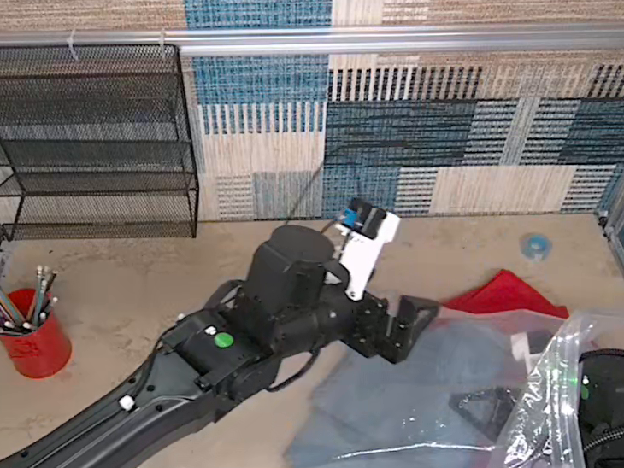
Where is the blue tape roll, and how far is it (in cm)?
(536, 246), 118.8 cm
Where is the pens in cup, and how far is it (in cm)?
(11, 324), 89.3 cm
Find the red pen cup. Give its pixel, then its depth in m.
(42, 350), 0.983 m
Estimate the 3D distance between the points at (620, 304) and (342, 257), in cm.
73.3
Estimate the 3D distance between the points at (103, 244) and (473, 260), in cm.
68.4
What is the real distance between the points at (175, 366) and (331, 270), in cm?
14.9
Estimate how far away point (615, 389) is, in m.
0.642
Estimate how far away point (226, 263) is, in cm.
118.3
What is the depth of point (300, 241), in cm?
55.9
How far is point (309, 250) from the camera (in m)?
0.551
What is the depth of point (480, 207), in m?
1.258
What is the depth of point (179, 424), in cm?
49.7
